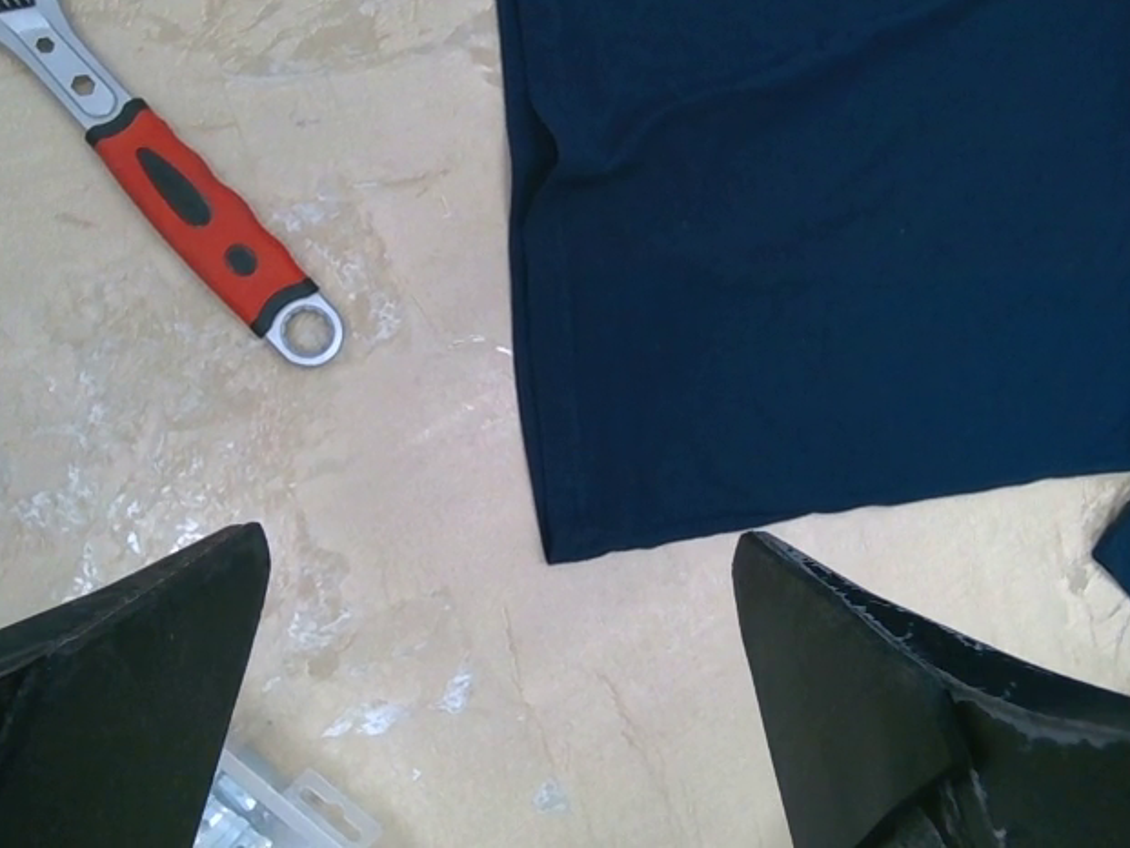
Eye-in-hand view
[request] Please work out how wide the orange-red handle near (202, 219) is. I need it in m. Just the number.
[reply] 0.034
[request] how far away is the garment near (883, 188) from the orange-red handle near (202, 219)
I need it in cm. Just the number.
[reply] 34.1
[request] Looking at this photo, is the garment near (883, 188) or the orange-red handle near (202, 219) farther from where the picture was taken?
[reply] garment
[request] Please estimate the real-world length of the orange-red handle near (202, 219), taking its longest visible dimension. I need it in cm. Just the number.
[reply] 10.2
